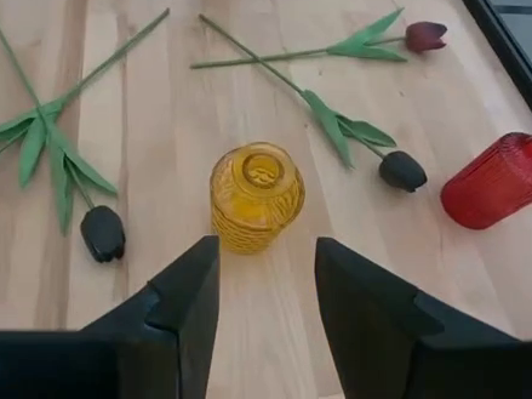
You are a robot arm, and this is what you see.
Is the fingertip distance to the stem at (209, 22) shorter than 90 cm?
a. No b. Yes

b

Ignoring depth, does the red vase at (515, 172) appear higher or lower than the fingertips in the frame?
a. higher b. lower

a

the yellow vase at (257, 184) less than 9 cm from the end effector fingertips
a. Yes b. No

b

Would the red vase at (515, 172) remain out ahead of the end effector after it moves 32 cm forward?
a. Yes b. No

b

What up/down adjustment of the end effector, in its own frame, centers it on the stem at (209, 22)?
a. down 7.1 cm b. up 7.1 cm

b

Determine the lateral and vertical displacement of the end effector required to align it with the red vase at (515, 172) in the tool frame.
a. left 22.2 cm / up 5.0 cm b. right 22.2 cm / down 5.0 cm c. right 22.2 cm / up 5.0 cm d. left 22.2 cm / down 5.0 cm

b

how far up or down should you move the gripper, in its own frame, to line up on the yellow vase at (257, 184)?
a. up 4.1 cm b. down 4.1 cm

b

